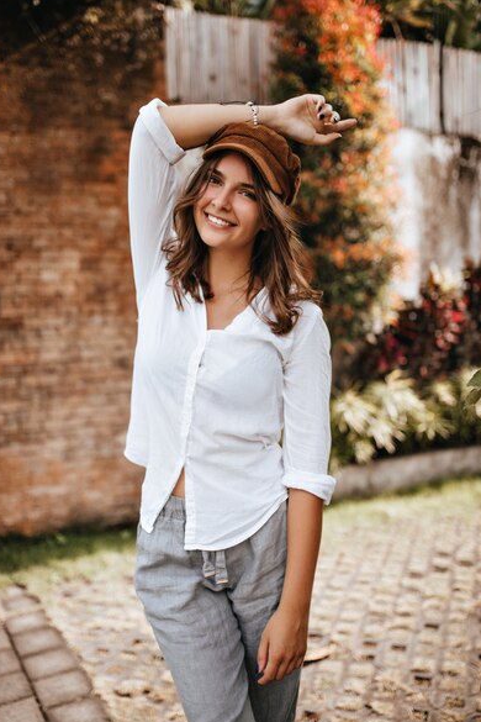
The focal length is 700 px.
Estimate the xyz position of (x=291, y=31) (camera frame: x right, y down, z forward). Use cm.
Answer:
(44, -282, 606)

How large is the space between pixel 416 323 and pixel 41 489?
4096 millimetres

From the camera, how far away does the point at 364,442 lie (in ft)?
21.2

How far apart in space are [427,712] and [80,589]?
2373 mm

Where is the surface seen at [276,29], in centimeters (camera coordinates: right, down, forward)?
(31, -287, 611)

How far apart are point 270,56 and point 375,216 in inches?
66.0

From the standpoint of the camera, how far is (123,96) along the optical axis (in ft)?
17.8

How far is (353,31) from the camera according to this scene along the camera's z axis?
604cm

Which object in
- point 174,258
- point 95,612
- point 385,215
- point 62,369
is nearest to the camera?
point 174,258

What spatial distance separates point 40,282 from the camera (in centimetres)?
527

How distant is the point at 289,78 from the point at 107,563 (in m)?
4.13

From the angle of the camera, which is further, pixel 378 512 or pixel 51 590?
pixel 378 512

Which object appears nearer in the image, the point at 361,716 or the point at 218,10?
the point at 361,716

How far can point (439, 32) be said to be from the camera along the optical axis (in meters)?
8.49

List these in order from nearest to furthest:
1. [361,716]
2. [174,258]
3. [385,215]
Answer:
[174,258]
[361,716]
[385,215]

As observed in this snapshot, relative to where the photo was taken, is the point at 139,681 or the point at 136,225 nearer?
the point at 136,225

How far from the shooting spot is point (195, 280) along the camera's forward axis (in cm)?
201

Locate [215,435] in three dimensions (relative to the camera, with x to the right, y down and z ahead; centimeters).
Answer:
(-7, 20, 186)

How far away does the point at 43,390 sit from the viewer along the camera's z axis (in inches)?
211

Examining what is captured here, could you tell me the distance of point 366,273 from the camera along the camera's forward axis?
6.44 meters

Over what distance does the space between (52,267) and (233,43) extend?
2497mm

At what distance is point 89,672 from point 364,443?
350 cm

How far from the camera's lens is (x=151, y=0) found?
5.47m
